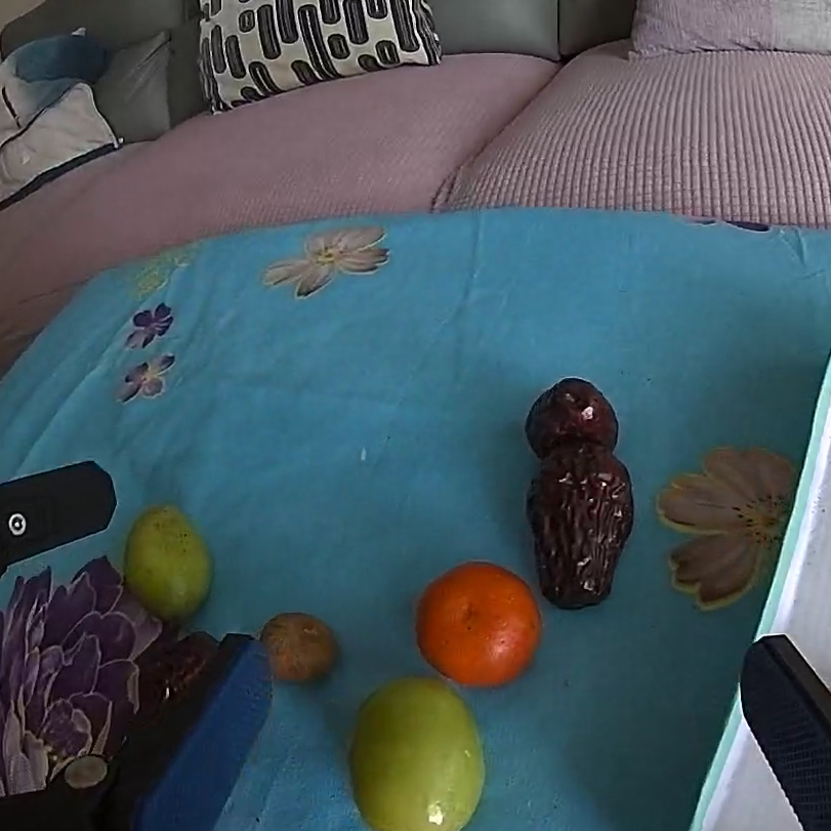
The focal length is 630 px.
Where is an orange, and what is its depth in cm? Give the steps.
Location: (479, 622)
Edges: (478, 562), (478, 687)
Span in the image = 687 − 562 = 125 px
Real span ≈ 3.8 cm
Depth = focal length × real span ÷ span in the image = 630 × 3.8 ÷ 125 = 19.2 cm
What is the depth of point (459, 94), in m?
0.64
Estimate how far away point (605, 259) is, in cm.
32.4
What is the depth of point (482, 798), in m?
0.17
